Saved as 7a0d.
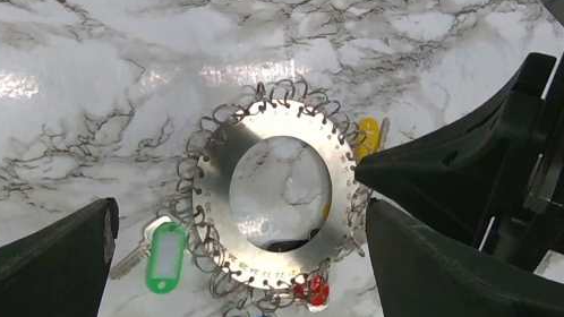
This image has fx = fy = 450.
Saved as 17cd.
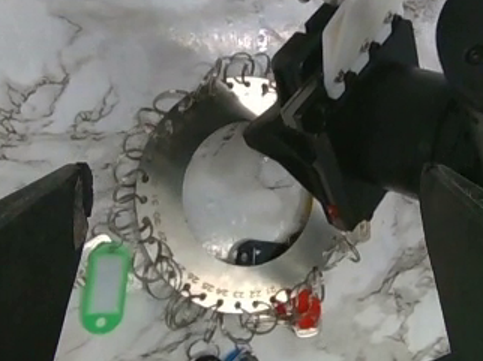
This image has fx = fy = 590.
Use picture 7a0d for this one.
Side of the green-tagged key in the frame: left.
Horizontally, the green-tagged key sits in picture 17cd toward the left.
